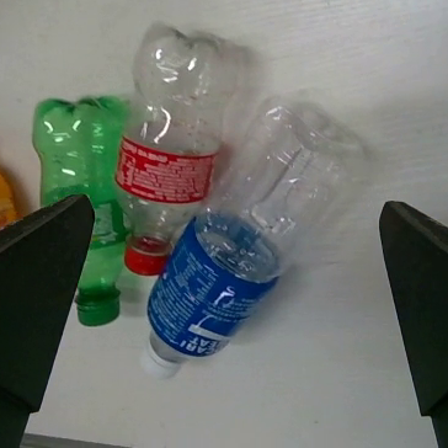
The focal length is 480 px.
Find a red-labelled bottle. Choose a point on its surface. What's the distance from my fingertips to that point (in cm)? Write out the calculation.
Where the fingertips would meet: at (234, 213), depth ≈ 14.9 cm
Red-labelled bottle: at (185, 73), depth ≈ 27.3 cm
Forward = object depth - fingertip depth = 27.3 - 14.9 = 12.4 cm
Right of the fingertips ≈ -3.3 cm
Down from the fingertips ≈ -6.6 cm
Distance = √(forward² + right² + down²) = √(12.4² + (-3.3)² + (-6.6)²) = 14.4 cm
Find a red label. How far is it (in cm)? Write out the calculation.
Location: (158, 176)
Opposite edges: (118, 166), (209, 182)
Apparent size = √((209 - 118)² + (182 - 166)²) = 92 px
Actual size ≈ 5.6 cm
Distance = focal length × actual size / apparent size = 480 × 5.6 / 92 = 29.2 cm
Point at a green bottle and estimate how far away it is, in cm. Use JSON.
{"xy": [75, 133], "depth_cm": 31.9}
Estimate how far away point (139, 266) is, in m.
0.319
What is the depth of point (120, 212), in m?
0.323
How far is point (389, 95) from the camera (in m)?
0.278
